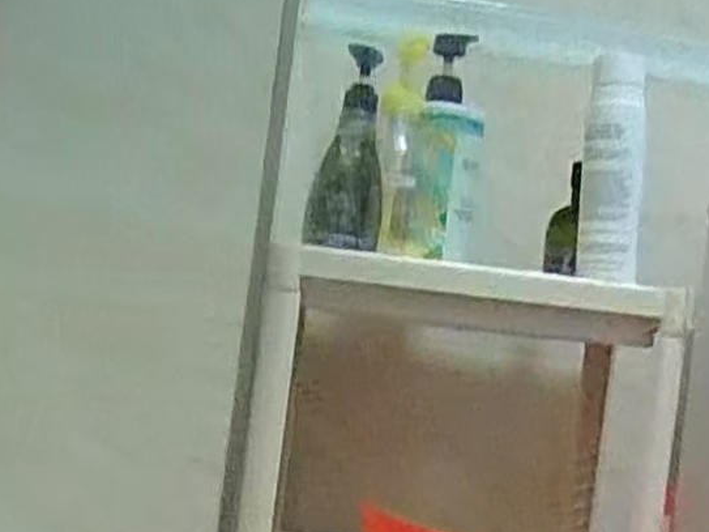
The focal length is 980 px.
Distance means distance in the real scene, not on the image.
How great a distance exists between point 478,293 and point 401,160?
0.147 metres

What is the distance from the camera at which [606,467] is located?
3.370 ft

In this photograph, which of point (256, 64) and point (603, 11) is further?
point (603, 11)

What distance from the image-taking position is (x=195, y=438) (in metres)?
0.872

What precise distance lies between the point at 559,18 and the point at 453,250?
0.945 feet

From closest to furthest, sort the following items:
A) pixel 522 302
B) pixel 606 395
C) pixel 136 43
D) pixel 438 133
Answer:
1. pixel 136 43
2. pixel 522 302
3. pixel 438 133
4. pixel 606 395

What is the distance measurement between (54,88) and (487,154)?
40.7cm

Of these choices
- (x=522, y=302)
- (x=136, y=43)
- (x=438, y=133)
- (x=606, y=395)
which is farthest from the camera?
(x=606, y=395)

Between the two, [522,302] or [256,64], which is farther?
[256,64]

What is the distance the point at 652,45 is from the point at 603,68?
241 millimetres

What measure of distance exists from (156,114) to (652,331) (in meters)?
0.469

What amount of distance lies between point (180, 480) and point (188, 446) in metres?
0.038

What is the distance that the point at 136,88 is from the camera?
82.2 cm

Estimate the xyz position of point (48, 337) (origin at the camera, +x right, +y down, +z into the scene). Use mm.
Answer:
(-250, 59, 803)

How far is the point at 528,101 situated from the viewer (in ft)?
3.258

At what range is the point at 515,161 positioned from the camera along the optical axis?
0.994 meters

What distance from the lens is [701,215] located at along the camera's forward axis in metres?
1.085

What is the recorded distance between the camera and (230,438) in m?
0.819

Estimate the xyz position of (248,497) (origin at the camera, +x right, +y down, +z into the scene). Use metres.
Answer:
(-0.092, 0.201, 0.850)

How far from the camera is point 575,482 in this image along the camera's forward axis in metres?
1.047

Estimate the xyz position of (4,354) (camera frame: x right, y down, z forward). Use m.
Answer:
(-0.288, 0.073, 0.808)

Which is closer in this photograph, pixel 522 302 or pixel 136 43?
pixel 136 43

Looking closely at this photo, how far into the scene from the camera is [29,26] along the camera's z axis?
0.702 m
